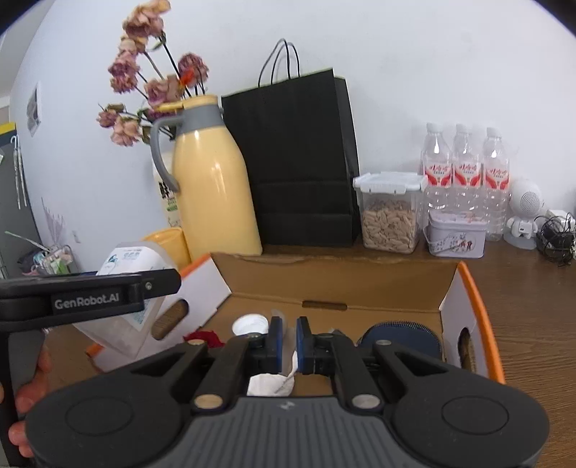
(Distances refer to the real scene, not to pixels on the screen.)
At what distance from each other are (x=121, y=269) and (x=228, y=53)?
2.018ft

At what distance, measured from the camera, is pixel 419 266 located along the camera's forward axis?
0.27 m

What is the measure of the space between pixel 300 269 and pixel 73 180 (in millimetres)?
1415

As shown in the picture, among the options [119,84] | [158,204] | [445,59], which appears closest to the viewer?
[445,59]

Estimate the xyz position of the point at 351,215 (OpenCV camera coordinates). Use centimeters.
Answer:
(11.3, -8.0, 46.5)

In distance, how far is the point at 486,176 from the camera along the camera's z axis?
382 mm

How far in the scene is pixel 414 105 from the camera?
42.1cm

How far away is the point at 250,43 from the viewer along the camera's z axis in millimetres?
476

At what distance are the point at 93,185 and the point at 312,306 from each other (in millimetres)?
1193

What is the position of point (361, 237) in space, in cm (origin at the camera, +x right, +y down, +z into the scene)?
(14.3, -4.3, 51.2)

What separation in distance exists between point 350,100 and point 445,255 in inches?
13.94

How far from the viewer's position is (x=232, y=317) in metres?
0.34

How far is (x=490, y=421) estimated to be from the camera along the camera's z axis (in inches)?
1.52

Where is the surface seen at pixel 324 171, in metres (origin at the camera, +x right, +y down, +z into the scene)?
(0.064, -0.155, 0.451)

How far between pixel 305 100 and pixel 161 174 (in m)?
0.27

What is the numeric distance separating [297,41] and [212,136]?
31.6 centimetres

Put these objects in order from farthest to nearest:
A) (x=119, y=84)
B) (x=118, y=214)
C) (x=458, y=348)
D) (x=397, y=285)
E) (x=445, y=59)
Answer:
1. (x=118, y=214)
2. (x=119, y=84)
3. (x=445, y=59)
4. (x=397, y=285)
5. (x=458, y=348)

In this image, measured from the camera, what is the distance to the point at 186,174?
0.39 metres

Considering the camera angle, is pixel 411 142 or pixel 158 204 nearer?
pixel 411 142

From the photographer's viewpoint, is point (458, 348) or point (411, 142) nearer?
point (458, 348)

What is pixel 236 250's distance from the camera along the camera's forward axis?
457mm

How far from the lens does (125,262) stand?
0.575 feet
